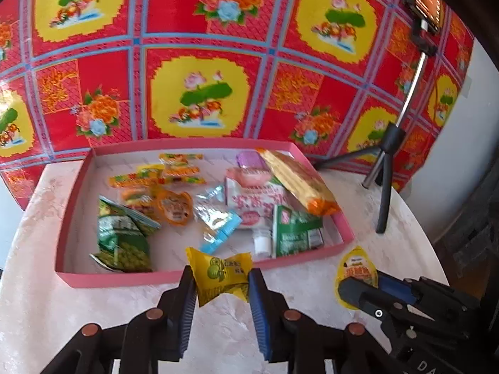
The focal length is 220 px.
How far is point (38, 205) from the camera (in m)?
0.192
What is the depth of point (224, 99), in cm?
22.8
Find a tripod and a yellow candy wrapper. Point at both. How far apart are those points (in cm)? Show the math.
Tripod: pixel (385, 174), depth ≈ 23.3 cm
Yellow candy wrapper: pixel (221, 273), depth ≈ 10.8 cm
Difference across the image ≈ 24.7 cm
Depth difference = 23.3 - 10.8 = 12.5 cm
Straight-line distance = √(difference across the image² + depth difference²) = √(24.7² + 12.5²) = 27.7 cm
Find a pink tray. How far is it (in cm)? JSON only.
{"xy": [173, 278], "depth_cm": 15.9}
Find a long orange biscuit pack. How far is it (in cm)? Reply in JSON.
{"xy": [300, 181], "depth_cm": 18.7}
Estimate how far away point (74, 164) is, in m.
0.245
